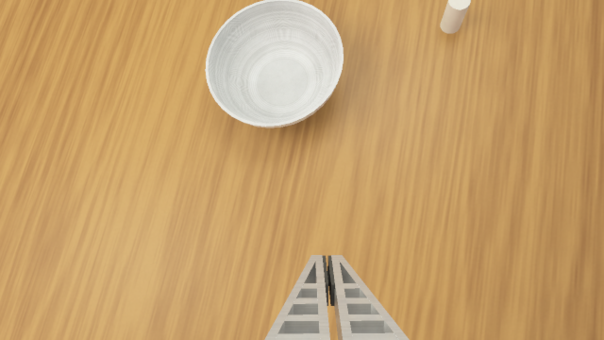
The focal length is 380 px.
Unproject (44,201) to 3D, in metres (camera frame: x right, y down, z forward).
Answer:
(-0.317, 0.039, 0.467)

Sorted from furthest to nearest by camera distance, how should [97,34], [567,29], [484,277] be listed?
[97,34] → [567,29] → [484,277]

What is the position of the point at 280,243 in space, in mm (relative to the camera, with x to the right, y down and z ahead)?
(-23, 80, 413)

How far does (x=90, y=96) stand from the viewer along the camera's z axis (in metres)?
0.49

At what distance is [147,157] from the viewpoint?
1.511 ft

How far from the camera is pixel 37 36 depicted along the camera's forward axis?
53.0 cm

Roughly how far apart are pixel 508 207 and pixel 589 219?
75mm

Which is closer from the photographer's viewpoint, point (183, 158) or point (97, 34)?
point (183, 158)

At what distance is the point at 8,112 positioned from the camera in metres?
0.51

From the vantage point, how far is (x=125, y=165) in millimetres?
462

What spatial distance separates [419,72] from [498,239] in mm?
200

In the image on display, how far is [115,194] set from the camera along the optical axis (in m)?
0.46

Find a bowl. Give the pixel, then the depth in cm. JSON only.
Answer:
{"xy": [275, 62], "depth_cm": 46.1}

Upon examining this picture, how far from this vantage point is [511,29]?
432 mm

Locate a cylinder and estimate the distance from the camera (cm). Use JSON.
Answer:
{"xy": [454, 15], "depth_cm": 41.0}

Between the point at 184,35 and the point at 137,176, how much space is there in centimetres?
19.2

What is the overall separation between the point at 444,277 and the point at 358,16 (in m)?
0.32

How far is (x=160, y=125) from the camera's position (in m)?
0.47
